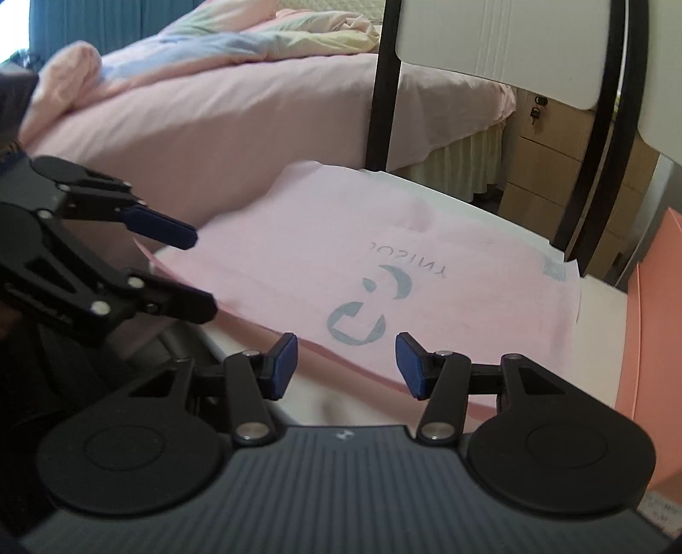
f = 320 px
Report the depth value at point <154, 249>. Measure in meters. Just the number.
Answer:
0.30
how far is it point <154, 249> to point <251, 292>
Measure in meters. Just the number.
Answer:
0.14
How far is point <381, 198> from where the picture was taken in meters? Just the number.
Answer:
0.40
How far is point <333, 324> from where the picture was taken in meters? Just the number.
Answer:
0.24
